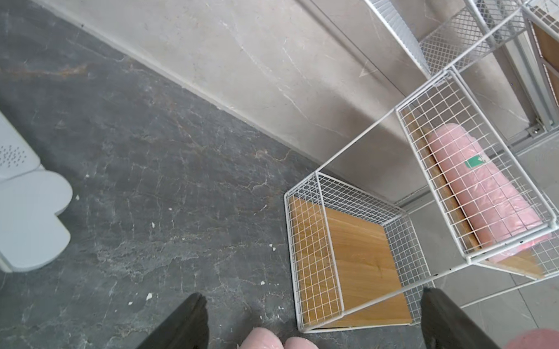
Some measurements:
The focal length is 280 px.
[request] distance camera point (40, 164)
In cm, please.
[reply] Depth: 26.8cm.
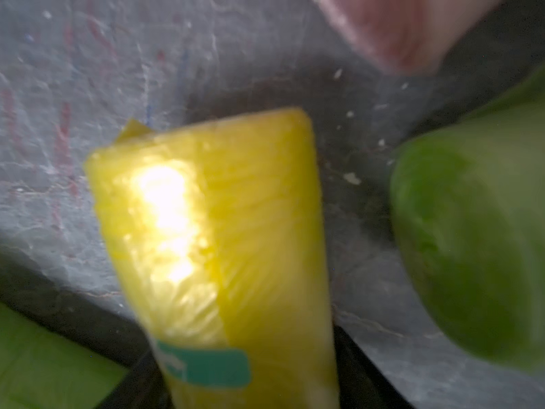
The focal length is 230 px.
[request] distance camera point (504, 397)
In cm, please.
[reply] Depth: 10.7cm.
